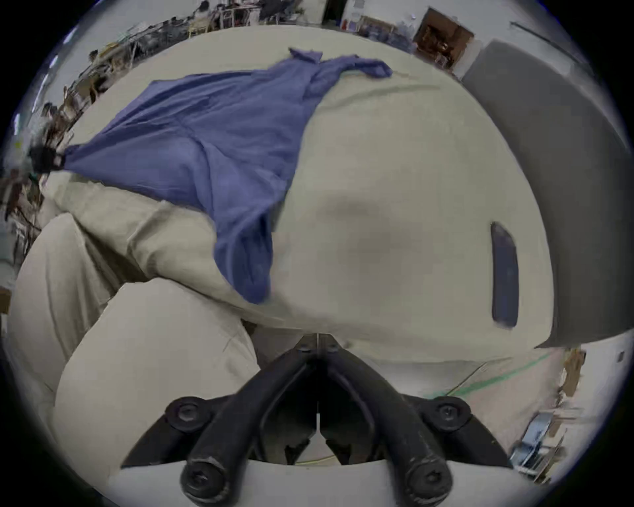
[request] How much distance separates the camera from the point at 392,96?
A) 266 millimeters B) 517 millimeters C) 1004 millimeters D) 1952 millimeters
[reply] A
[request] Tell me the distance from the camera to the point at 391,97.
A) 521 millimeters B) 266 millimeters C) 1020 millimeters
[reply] B
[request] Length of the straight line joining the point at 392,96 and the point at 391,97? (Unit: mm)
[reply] 6 millimeters
